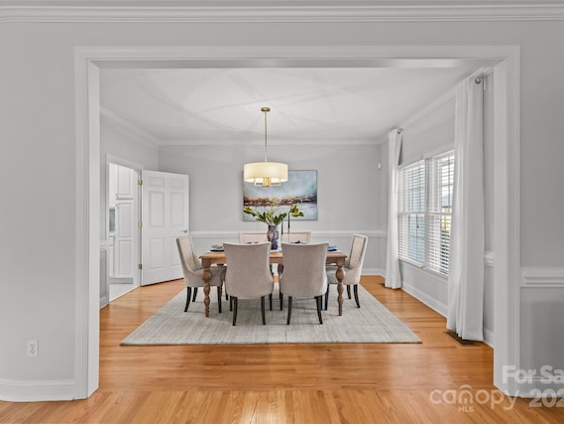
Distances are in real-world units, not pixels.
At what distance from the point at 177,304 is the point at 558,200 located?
414cm

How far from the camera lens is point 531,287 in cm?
238

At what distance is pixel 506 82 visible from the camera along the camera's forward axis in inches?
93.9

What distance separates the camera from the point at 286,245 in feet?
12.2

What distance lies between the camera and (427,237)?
4.75 metres

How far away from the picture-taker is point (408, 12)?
2.36 meters

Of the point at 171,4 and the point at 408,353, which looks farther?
the point at 408,353

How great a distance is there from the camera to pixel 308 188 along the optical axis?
6.74 meters

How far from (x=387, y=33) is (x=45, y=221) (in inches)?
101

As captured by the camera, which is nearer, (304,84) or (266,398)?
(266,398)

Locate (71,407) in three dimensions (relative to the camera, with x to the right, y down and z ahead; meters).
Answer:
(-1.31, 1.22, 2.29)

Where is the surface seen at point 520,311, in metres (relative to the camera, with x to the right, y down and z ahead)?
(1.58, 0.66, 2.38)

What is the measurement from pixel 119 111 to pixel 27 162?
2.67 meters

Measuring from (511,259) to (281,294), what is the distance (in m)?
2.52

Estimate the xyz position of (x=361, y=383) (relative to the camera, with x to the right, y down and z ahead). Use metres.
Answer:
(0.56, 1.21, 2.56)

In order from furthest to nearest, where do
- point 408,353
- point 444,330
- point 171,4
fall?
point 444,330 → point 408,353 → point 171,4

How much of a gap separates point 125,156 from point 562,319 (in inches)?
213

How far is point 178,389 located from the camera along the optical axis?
251 cm

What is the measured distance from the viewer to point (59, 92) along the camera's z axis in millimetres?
2402

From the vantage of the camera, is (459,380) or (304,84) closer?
(459,380)

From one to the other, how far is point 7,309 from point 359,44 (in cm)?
288

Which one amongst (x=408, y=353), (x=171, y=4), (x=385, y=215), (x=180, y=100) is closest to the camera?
(x=171, y=4)

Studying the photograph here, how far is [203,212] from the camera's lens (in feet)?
22.3
